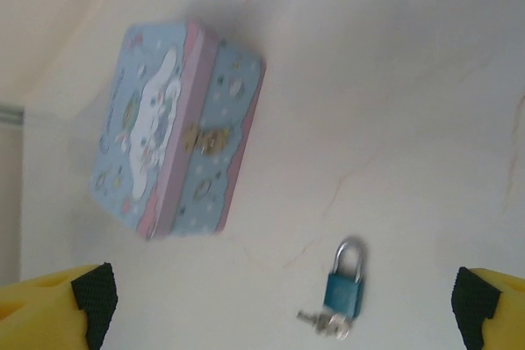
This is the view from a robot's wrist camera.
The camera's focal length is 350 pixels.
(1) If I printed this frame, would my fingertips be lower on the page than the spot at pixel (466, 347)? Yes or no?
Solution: No.
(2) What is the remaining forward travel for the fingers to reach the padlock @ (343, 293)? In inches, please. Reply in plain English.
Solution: The axial distance from the jaws to the padlock @ (343, 293) is 3.8 in.
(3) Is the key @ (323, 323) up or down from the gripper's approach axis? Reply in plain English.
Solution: In the end effector's frame, pointing straight at the key @ (323, 323) requires the gripper to move down.
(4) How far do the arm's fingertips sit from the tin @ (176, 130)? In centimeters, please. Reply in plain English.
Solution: Distance from the claw tips to the tin @ (176, 130) is estimated at 19.2 cm.
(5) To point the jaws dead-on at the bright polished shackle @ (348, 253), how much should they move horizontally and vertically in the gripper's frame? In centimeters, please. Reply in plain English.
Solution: The alignment correction needed for the bright polished shackle @ (348, 253) in gripper coordinates is 4.6 cm to the right and 9.3 cm down.
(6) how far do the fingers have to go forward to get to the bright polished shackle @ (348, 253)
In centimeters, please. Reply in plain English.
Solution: In the pointing direction, the distance still to close between the jaws and the bright polished shackle @ (348, 253) is 11.7 cm.
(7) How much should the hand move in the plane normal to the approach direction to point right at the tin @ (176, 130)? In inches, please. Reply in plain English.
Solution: To line the gripper up with the tin @ (176, 130) in its own frame, it should move 3.2 in to the left and 0.9 in down.
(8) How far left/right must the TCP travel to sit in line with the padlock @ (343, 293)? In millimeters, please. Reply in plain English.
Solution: For the fingers to line up with the padlock @ (343, 293), the hand should shift 41 mm to the right.
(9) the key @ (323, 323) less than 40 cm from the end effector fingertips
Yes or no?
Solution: yes
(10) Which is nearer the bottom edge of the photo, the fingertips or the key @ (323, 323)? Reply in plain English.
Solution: The key @ (323, 323) is nearer the bottom of the photo than the fingertips.
